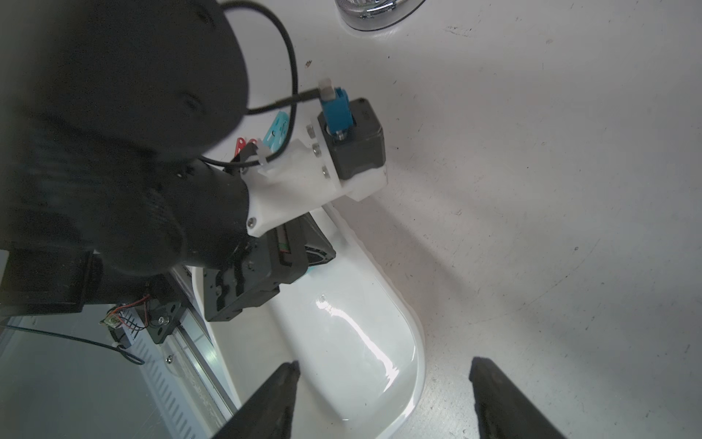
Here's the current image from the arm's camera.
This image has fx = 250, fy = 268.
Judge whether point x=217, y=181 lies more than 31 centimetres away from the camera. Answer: No.
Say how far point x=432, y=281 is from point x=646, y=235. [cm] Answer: Approx. 16.0 centimetres.
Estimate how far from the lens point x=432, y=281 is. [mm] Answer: Approx. 228 millimetres.
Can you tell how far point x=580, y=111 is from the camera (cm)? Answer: Approx. 21.6 centimetres.
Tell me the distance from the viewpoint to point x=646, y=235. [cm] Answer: Approx. 18.4 centimetres.
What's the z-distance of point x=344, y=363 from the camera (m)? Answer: Approx. 0.241 metres.
